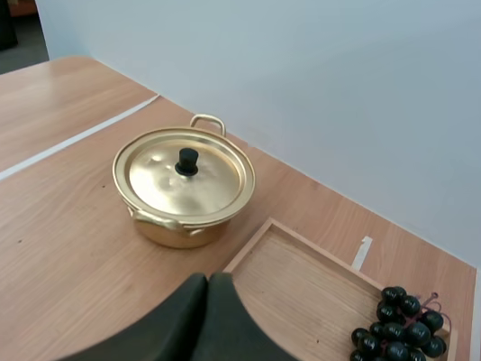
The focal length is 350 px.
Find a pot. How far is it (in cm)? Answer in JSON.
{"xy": [185, 180], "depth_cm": 40.5}
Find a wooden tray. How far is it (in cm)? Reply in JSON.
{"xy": [306, 298], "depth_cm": 40.7}
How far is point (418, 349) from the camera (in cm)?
34.2
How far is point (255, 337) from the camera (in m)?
0.075
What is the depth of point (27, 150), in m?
0.491
